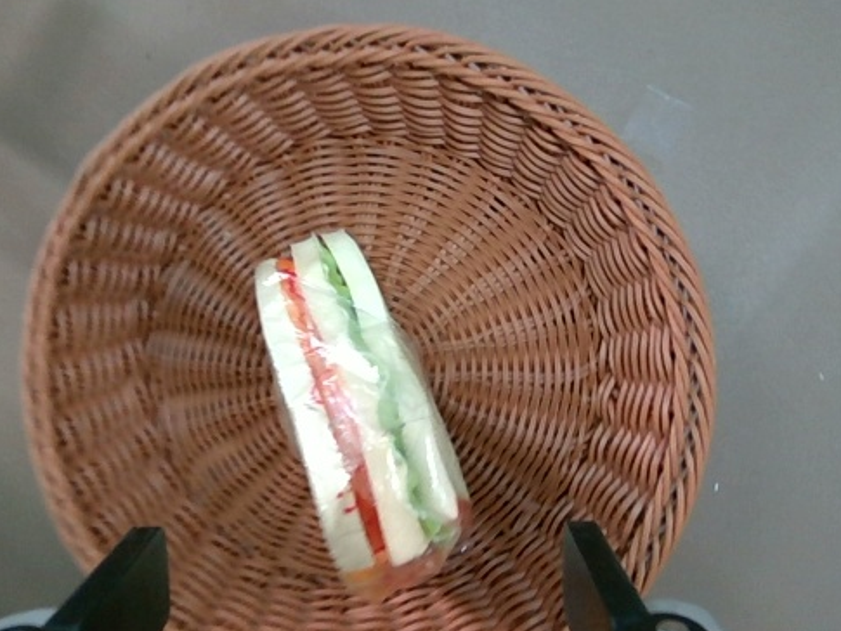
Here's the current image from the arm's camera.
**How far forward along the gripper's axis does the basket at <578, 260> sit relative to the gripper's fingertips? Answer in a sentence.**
The fingertips would draw level with the basket at <578, 260> after a forward move of 6.3 in.

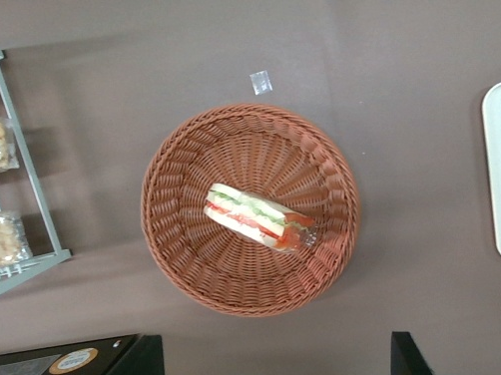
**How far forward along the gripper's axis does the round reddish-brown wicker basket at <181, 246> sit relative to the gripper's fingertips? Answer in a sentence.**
The fingertips would draw level with the round reddish-brown wicker basket at <181, 246> after a forward move of 15.5 in.

